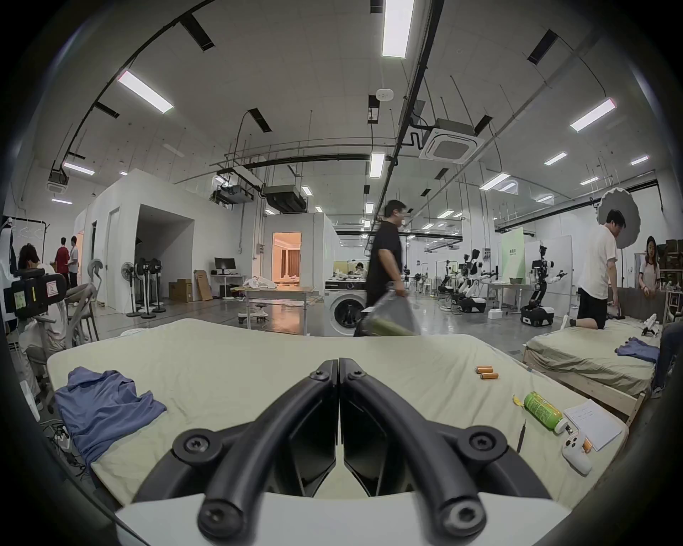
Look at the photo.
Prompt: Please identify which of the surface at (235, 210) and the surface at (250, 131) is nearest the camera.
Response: The surface at (250, 131) is closer.

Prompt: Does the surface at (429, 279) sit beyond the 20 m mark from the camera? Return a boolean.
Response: false

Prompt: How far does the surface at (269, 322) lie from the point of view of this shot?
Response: Around 3.52 m.

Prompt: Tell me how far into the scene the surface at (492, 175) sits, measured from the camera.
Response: Looks like 6.16 m.

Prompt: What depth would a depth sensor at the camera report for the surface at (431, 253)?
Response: About 8.25 m.

